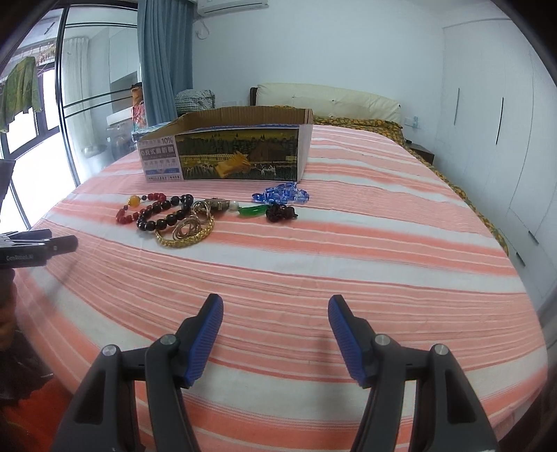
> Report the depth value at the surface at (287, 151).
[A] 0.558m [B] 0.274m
[B] 0.274m
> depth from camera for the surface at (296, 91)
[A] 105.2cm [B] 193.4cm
[B] 193.4cm
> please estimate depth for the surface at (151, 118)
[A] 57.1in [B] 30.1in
[A] 57.1in
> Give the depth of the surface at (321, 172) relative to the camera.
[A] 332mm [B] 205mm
[A] 332mm
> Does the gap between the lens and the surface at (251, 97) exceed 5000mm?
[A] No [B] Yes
[A] No
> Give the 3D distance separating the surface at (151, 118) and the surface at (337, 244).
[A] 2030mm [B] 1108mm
[A] 2030mm
